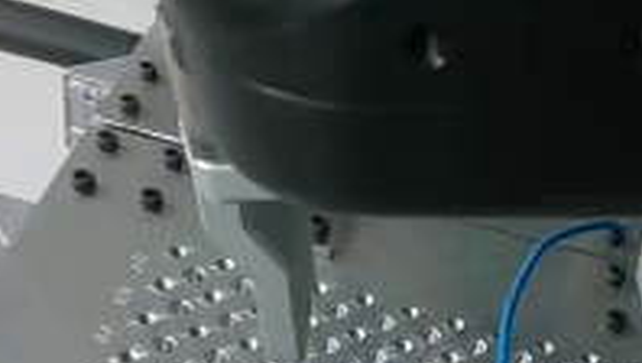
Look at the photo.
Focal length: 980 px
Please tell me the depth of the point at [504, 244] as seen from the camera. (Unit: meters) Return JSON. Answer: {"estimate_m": 0.45}
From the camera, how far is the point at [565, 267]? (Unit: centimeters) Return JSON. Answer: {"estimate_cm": 45}
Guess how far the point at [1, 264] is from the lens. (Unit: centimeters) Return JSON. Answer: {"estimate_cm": 40}
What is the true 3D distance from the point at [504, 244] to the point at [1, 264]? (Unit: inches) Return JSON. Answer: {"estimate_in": 9}
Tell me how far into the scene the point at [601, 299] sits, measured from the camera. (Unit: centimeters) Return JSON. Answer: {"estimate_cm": 44}
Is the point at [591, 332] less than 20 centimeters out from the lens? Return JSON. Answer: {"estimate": false}
